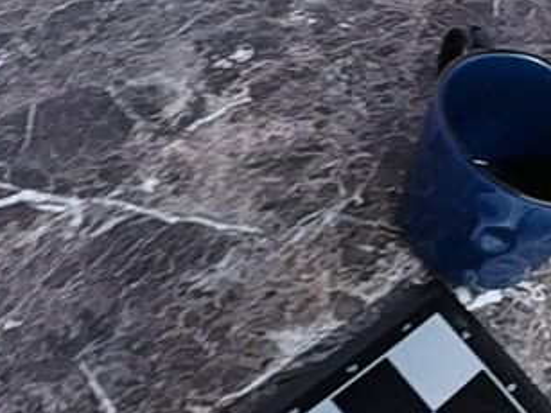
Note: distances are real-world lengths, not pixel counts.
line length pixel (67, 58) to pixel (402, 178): 8.5 inches.
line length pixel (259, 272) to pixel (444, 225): 3.5 inches.
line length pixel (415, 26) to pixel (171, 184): 8.1 inches.
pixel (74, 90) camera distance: 13.7 inches.
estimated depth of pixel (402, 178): 12.9 inches.
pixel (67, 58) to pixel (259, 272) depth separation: 2.8 inches.
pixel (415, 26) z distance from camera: 15.8 inches.
